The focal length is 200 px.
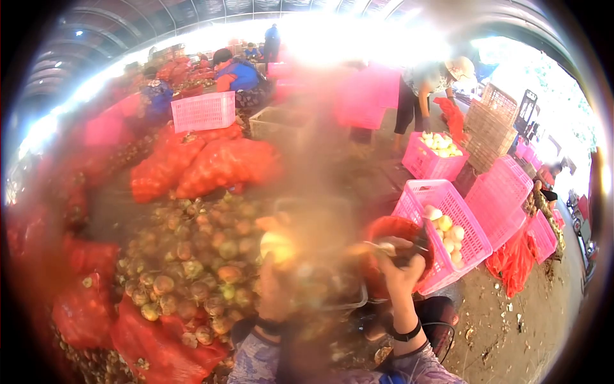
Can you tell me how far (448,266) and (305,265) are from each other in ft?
1.86

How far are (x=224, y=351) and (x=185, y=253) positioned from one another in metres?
0.43

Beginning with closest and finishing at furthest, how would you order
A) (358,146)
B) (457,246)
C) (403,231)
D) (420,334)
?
(420,334) → (403,231) → (457,246) → (358,146)

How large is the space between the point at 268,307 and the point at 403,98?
5.791 feet

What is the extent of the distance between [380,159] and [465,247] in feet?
3.12

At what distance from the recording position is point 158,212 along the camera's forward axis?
3.531ft

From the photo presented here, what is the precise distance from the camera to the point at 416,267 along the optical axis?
0.962 feet

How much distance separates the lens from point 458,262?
74.0cm

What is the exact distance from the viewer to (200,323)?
0.58m

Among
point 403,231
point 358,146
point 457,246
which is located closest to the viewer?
point 403,231

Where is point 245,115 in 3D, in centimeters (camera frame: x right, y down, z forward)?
(-68.1, -93.2, 208.9)

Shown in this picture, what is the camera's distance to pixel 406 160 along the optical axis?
1.39m

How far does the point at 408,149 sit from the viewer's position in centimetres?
135.1

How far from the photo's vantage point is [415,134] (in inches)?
49.48

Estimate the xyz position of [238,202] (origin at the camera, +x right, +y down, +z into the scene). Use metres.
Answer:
(-0.421, 0.044, 1.212)

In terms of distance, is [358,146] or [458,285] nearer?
[458,285]

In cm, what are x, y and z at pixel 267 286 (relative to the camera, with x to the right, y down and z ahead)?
(-7.7, 19.0, 37.6)

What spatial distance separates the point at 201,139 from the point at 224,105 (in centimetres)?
34.3

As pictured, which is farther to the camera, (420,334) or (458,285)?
(458,285)

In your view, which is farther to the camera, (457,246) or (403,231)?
(457,246)

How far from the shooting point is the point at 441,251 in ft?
2.03

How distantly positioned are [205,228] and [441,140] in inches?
64.24

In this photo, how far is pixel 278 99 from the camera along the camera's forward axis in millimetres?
2250
